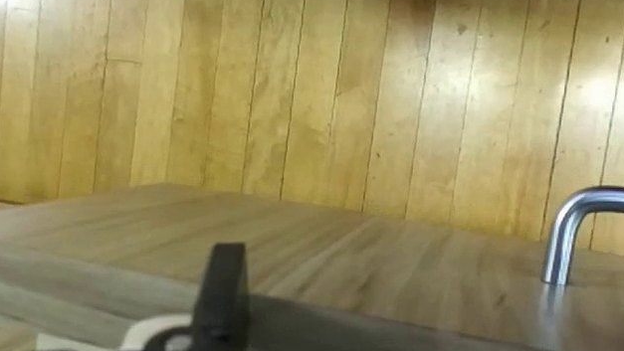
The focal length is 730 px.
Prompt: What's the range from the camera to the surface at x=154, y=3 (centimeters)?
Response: Maybe 103.2 cm.

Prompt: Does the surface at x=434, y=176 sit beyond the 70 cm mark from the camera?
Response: yes

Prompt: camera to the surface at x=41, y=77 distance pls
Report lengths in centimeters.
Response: That's 108.3 cm.

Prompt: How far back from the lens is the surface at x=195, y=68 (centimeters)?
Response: Roughly 102.3 cm.

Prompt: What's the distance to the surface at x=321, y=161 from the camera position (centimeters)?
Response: That's 98.6 cm.

